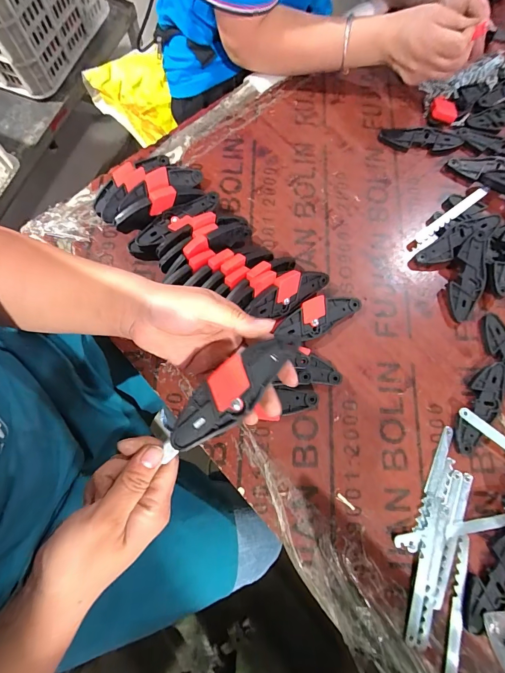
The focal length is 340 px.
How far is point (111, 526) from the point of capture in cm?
22.2

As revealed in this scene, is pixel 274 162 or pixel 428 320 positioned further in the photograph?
pixel 274 162

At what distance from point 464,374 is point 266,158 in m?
0.424

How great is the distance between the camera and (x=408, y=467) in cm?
41.0

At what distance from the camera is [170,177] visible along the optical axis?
0.480 meters

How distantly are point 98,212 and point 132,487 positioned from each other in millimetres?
384

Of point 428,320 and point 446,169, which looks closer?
point 428,320

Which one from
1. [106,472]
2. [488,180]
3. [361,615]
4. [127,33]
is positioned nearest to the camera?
[106,472]

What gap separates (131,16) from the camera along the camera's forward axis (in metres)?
1.012

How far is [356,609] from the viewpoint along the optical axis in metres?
0.358

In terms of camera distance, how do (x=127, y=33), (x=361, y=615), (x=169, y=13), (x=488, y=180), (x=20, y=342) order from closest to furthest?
(x=361, y=615) → (x=20, y=342) → (x=488, y=180) → (x=169, y=13) → (x=127, y=33)

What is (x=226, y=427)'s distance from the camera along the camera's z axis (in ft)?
0.881

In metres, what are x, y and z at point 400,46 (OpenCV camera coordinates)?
(0.211, -0.415, 0.480)

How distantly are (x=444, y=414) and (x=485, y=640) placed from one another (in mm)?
242

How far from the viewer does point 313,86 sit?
1.848 feet

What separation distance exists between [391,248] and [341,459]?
30.3 cm

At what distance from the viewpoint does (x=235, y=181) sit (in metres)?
0.510

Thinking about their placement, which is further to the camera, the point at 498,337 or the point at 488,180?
the point at 488,180

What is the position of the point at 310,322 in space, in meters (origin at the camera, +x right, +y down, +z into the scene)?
(0.074, -0.018, 0.433)

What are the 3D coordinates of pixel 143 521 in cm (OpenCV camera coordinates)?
(-7.6, 12.9, 23.4)

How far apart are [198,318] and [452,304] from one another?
375 mm

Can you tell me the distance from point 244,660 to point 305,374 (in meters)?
0.846

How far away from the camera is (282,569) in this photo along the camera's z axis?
992 mm
